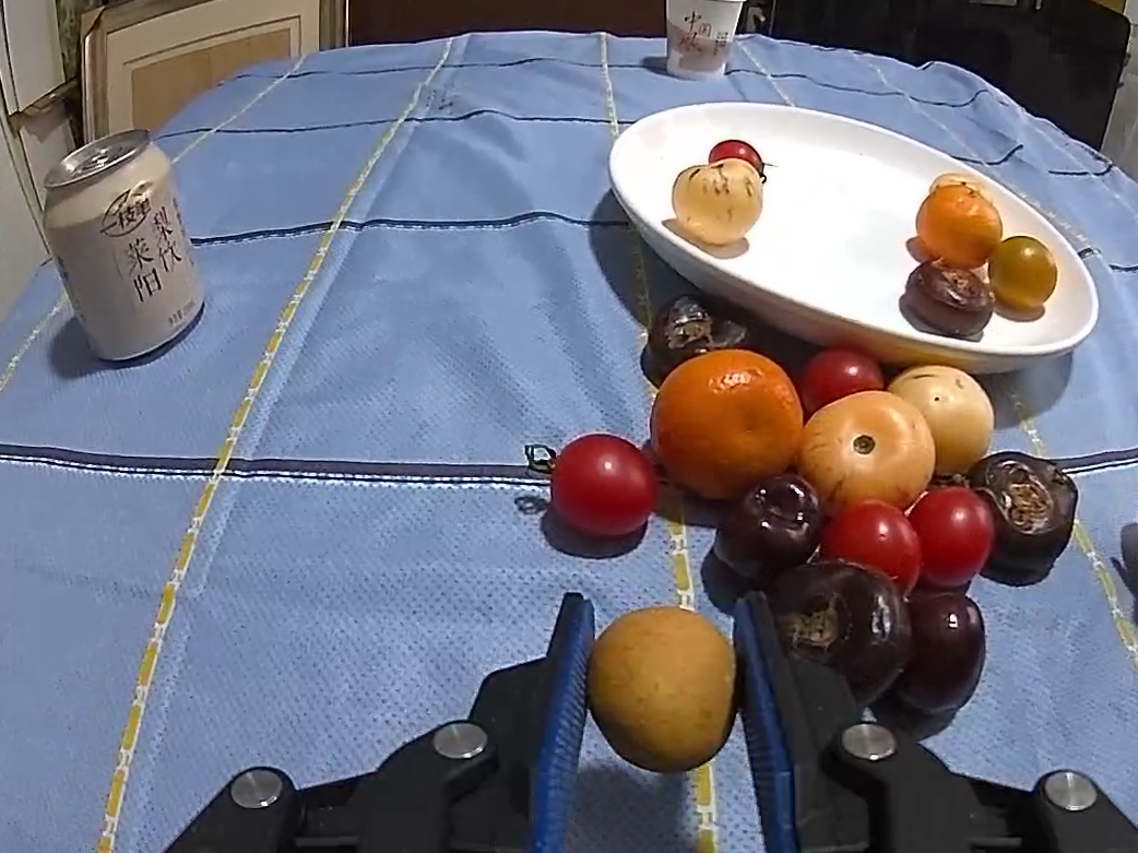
Suppose scene points in front of the lens get negative z values. Which object's z is the maximum of the two, the paper cup @ 698,13 or the small tan round fruit @ 661,674? -> the small tan round fruit
Sorting objects by depth in ascending order, with depth measured from the camera, which comes last, the small tan round fruit @ 661,674 or the small orange fruit @ 727,417? -> the small orange fruit
Suppose a sheet of paper hides the photo's right half. Would most of the white plate @ 825,264 be hidden? -> yes
Once the picture is rotated 180 degrees, which would have the smaller top-origin y pixel value, the paper cup @ 698,13 or the small tan round fruit @ 661,674? -> the small tan round fruit
